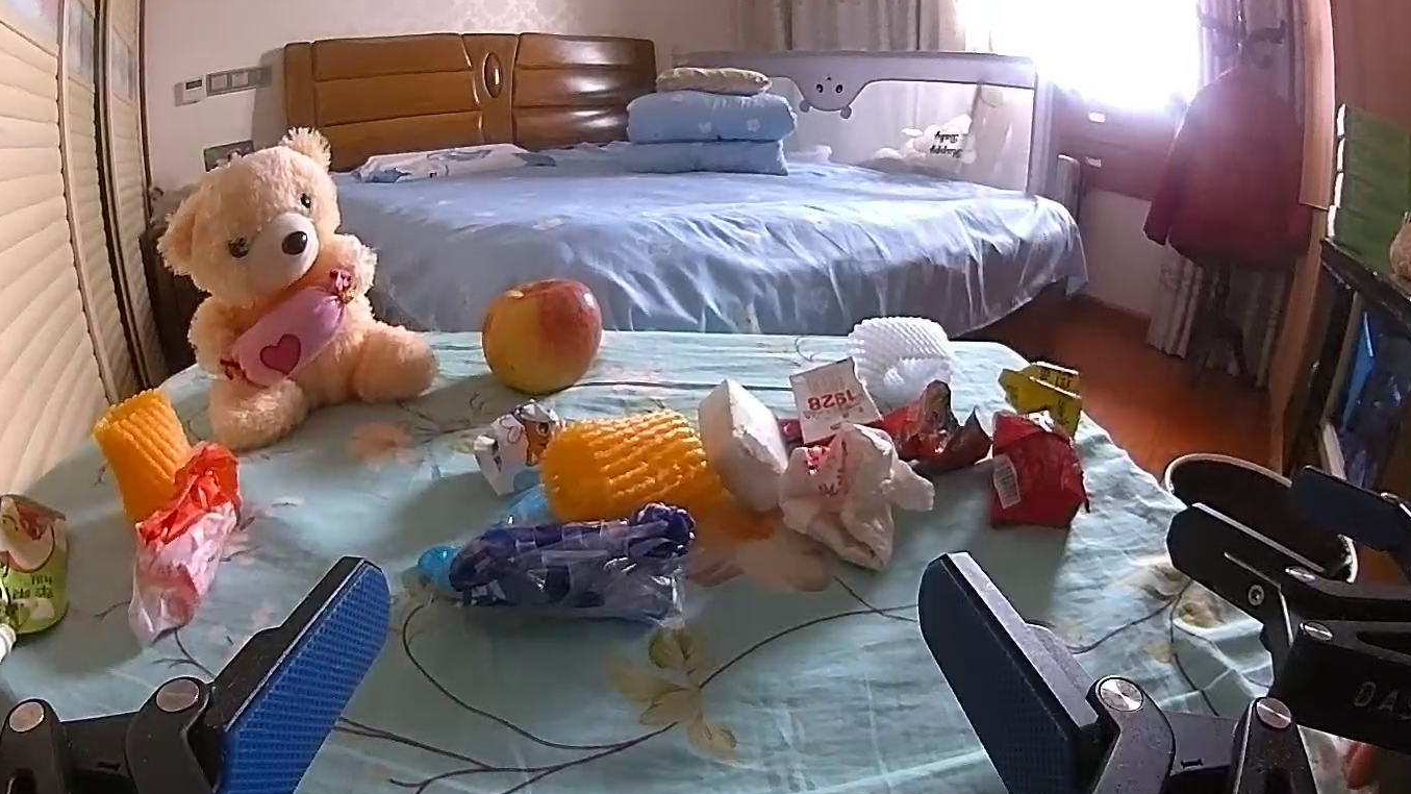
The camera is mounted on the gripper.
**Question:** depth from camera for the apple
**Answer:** About 463 millimetres

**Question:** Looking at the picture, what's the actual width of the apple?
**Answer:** About 93 millimetres

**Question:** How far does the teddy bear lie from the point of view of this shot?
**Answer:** About 386 millimetres

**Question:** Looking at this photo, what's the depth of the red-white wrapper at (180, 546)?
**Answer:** About 246 millimetres

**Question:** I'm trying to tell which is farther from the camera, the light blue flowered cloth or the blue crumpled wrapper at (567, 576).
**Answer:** The blue crumpled wrapper

